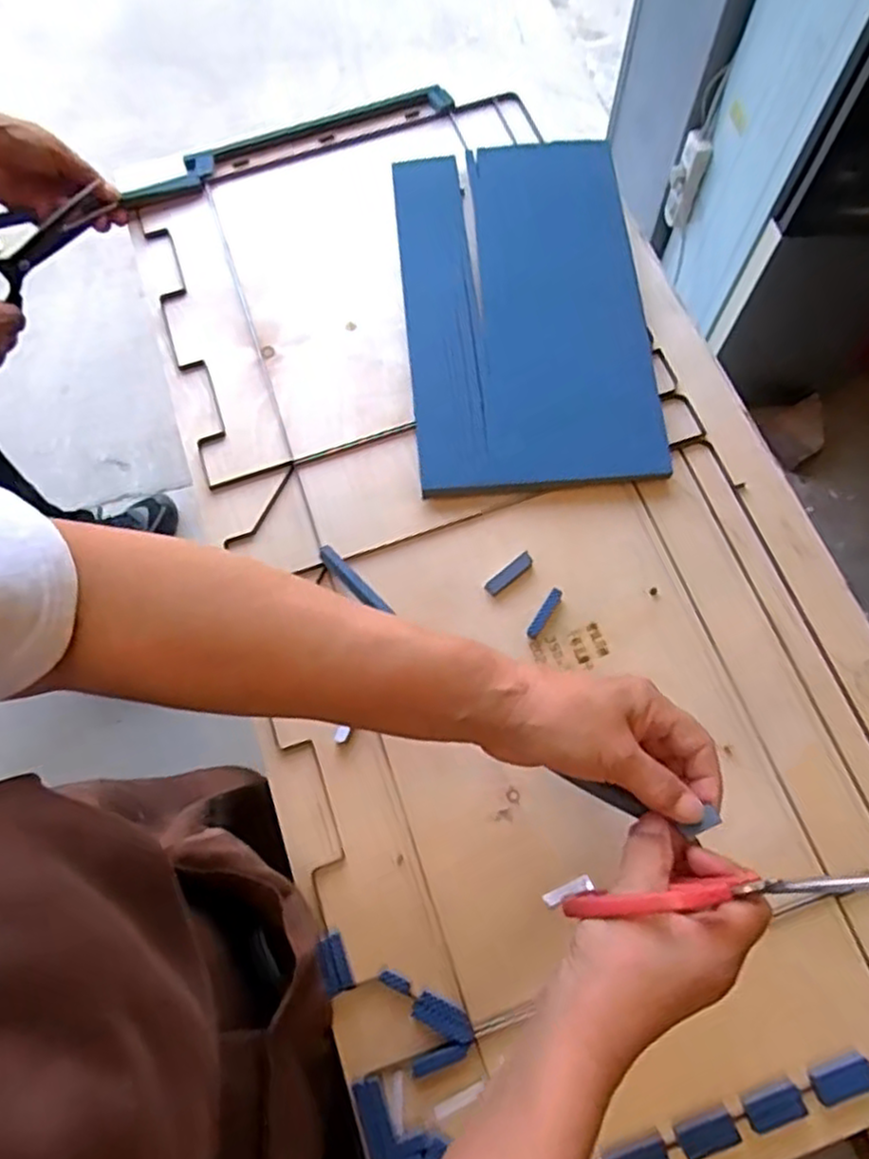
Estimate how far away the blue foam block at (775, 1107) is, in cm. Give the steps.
Endpoints: (746, 1117), (802, 1094)
Actual span ≈ 3.8 cm
Apparent span = sqrt((802 - 746)^2 + (1117 - 1094)^2) = 61 px
Focal length ≈ 710 px
Depth = focal length * actual span / apparent span = 710 * 3.8 / 61 = 44.2 cm
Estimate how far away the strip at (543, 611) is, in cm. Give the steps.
Endpoints: (560, 590), (529, 639)
Actual span ≈ 4.5 cm
Apparent span = sqrt((560 - 529)^2 + (639 - 590)^2) = 58 px
Depth = focal length * actual span / apparent span = 710 * 4.5 / 58 = 55.1 cm
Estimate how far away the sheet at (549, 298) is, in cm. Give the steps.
Endpoints: (515, 145), (547, 487)
Actual span ≈ 31.2 cm
Apparent span = sqrt((547 - 515)^2 + (487 - 145)^2) = 343 px
Depth = focal length * actual span / apparent span = 710 * 31.2 / 343 = 64.6 cm
